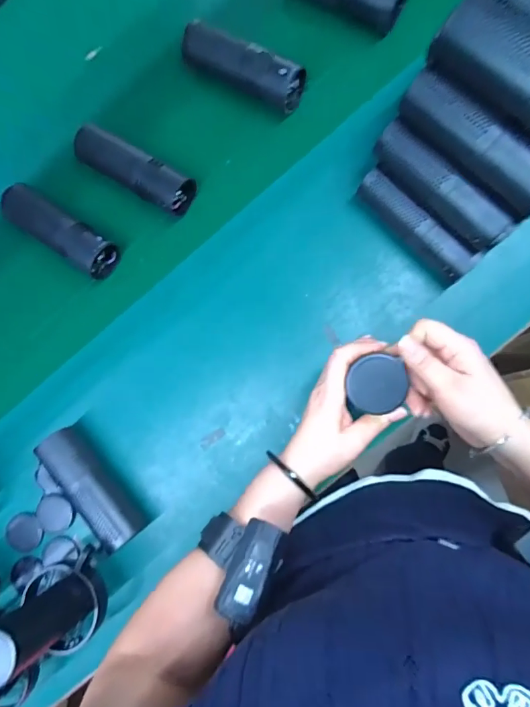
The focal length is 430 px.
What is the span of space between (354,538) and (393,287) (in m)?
0.320

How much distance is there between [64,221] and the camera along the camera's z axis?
1.864 feet

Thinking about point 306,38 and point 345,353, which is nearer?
point 345,353

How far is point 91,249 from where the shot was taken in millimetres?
554

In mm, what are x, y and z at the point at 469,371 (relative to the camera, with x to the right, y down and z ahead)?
(166, 14, 348)

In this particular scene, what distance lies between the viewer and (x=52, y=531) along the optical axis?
0.570 meters

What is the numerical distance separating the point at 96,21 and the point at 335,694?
0.841 metres

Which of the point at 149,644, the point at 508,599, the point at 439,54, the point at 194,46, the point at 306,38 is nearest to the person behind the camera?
the point at 508,599

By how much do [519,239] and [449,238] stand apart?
0.420 feet

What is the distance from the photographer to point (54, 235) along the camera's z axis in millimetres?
555

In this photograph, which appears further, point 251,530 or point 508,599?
point 251,530

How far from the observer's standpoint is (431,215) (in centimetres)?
47.9

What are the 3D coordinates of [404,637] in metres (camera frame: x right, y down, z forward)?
(0.061, 0.124, 0.188)

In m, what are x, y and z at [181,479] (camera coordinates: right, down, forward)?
(-0.111, 0.168, 0.572)

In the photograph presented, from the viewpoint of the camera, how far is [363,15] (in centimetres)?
54.7

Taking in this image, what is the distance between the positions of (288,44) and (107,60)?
27.6 cm

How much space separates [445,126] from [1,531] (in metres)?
0.736

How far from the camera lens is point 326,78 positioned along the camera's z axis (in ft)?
2.126

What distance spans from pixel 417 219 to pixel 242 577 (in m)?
0.410

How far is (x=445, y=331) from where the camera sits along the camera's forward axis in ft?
1.193

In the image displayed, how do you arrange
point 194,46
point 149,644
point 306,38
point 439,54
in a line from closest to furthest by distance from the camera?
point 149,644
point 439,54
point 194,46
point 306,38

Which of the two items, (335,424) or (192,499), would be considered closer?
(335,424)

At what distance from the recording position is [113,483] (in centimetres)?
55.2
